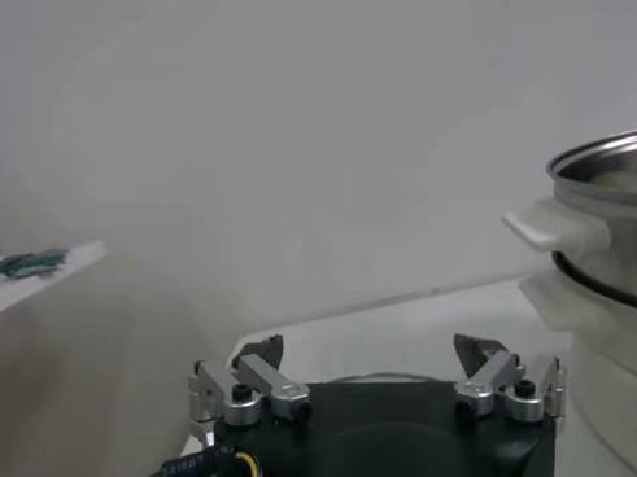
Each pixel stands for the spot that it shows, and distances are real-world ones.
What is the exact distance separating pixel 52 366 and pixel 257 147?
50.5 centimetres

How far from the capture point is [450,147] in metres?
0.608

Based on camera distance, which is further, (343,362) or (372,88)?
(372,88)

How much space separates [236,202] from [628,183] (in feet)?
1.611

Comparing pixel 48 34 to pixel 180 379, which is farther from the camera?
pixel 180 379

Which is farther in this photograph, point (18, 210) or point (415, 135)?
point (18, 210)

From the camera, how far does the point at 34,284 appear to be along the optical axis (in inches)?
17.63

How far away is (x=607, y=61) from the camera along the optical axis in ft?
1.824

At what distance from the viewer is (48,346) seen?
28.44 inches

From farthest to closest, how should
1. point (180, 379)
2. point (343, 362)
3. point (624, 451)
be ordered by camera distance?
point (180, 379), point (343, 362), point (624, 451)

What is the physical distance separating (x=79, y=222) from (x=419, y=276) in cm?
52.6

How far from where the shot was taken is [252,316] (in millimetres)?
693

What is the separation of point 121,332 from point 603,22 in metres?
0.843

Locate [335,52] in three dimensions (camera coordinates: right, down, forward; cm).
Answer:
(2.4, -25.3, 58.1)

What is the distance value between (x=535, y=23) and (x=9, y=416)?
1029mm

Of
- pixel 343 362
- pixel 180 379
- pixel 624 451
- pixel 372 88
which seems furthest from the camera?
pixel 180 379

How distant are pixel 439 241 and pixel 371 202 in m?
0.121

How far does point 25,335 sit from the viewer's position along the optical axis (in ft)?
2.358

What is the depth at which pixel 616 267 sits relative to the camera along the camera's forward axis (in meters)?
0.252

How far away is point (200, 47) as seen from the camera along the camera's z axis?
23.22 inches

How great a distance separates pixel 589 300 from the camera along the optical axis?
0.277 meters

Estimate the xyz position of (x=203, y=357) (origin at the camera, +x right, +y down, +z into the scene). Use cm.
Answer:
(-18.9, 19.6, 71.6)

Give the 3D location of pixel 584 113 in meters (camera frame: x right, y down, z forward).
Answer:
(0.382, -0.180, 0.583)
